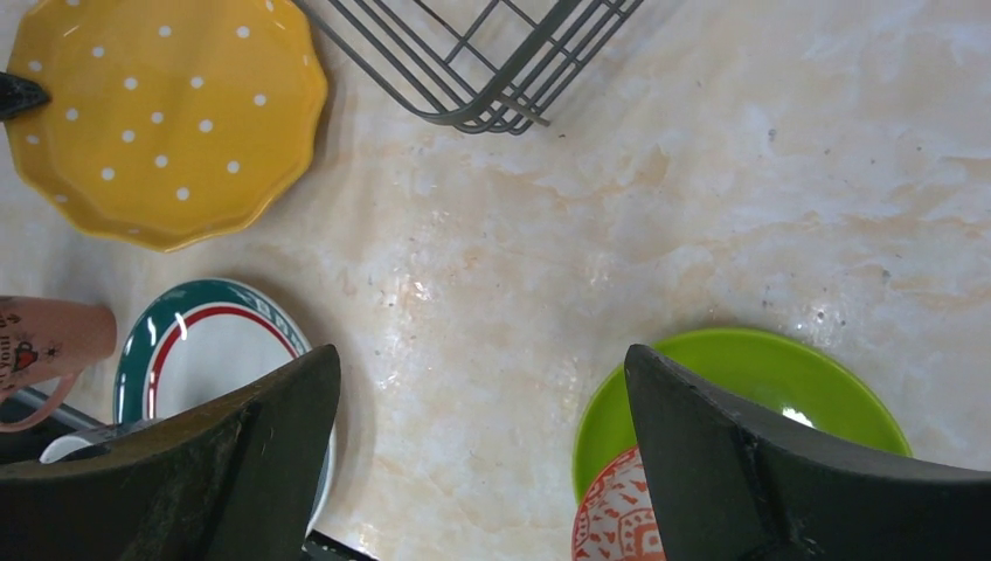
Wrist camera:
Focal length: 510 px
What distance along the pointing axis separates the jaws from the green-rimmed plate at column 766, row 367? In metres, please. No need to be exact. 0.04 metres
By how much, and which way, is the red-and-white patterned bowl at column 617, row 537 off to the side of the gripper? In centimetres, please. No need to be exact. 6 centimetres right
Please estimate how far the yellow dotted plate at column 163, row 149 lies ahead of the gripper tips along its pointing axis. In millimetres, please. 207 millimetres
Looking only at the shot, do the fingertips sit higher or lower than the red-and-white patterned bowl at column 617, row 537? Higher
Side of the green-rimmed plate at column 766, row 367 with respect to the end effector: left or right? Right
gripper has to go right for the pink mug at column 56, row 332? No
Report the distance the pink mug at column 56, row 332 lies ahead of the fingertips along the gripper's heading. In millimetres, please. 127 millimetres
